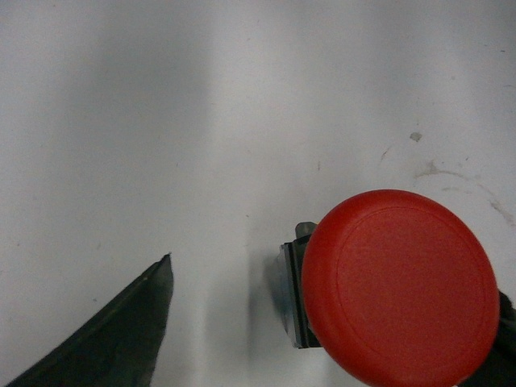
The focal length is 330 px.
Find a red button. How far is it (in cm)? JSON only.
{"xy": [400, 287], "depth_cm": 6.2}
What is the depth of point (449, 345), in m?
0.060
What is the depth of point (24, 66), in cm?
14.7
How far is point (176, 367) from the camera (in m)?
0.110
